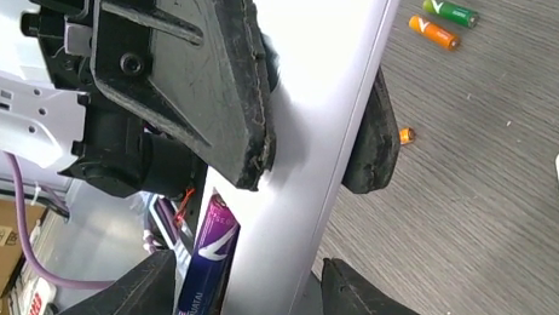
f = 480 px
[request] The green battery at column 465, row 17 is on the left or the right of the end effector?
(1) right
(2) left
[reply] (1) right
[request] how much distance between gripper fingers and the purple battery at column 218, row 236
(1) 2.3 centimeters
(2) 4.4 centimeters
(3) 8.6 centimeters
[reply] (1) 2.3 centimeters
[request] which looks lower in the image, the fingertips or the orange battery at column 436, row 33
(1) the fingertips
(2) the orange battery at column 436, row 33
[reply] (1) the fingertips
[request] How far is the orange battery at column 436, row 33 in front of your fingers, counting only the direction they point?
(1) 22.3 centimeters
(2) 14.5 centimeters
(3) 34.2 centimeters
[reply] (1) 22.3 centimeters
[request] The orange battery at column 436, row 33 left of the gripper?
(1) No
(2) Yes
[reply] (1) No
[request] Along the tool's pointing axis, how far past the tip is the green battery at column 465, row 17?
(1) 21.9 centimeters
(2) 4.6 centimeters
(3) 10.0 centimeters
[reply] (1) 21.9 centimeters
